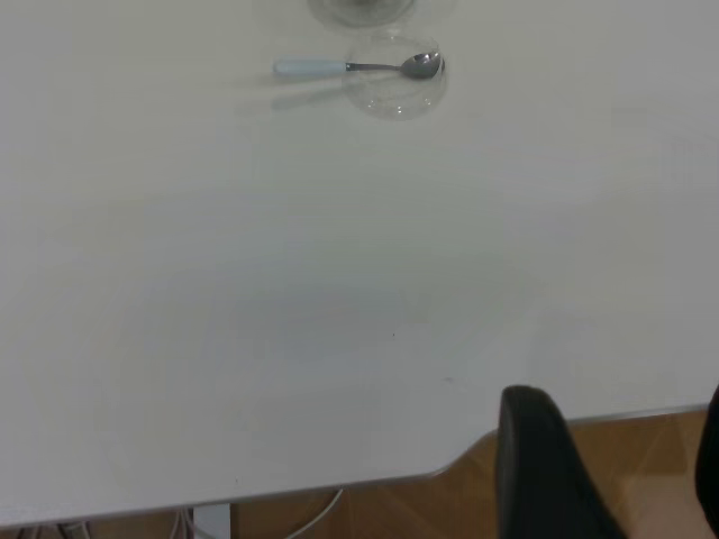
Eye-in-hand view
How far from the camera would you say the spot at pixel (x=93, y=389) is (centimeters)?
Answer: 47.1 cm
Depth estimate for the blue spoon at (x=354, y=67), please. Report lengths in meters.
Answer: 0.585 m
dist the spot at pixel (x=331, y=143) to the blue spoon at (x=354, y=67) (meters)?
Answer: 0.077 m
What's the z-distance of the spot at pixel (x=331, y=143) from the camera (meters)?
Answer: 0.557 m
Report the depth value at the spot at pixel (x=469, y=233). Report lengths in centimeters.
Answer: 52.6 cm
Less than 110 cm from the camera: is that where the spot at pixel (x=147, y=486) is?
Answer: Yes
